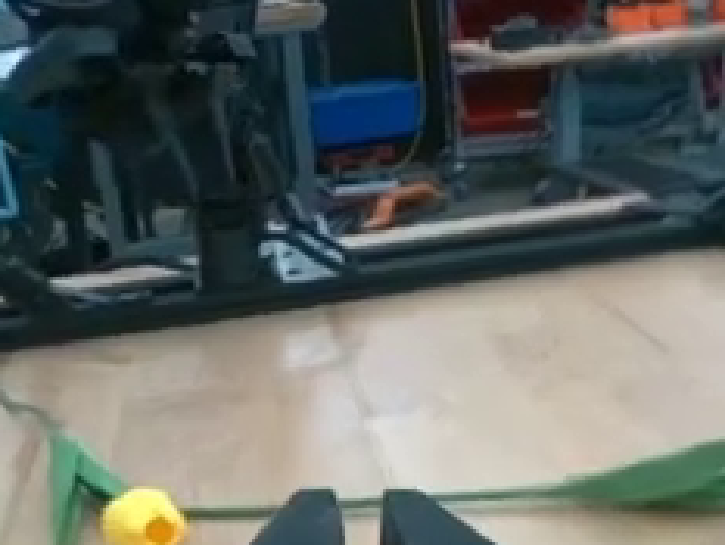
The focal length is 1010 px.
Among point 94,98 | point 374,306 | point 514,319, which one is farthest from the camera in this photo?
point 374,306

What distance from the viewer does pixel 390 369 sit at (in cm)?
62.6

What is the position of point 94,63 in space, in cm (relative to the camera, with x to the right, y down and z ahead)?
(-13.9, -10.7, 51.8)

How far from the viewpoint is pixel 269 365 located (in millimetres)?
651

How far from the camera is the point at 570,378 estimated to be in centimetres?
59.0

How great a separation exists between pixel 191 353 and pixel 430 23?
12.318 ft

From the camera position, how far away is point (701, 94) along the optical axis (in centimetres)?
388.0

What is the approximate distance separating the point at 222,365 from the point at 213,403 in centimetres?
5.8

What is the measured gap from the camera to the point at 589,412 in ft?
1.78

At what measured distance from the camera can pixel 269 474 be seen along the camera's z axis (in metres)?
0.51

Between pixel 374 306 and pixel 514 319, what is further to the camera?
pixel 374 306

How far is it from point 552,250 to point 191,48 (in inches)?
13.14

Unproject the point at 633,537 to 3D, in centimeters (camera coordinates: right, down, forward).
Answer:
(11.2, 11.2, 42.6)

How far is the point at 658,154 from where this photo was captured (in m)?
2.68

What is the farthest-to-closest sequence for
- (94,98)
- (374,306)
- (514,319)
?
(374,306) > (514,319) > (94,98)

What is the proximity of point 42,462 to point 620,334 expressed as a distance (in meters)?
0.36

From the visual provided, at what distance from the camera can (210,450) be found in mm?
542

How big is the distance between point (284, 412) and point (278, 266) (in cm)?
22.2

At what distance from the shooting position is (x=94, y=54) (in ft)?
1.69

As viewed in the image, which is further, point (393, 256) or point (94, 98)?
point (393, 256)

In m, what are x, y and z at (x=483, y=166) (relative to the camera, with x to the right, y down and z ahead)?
(0.444, -0.391, 3.901)

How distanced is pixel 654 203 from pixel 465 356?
284 millimetres
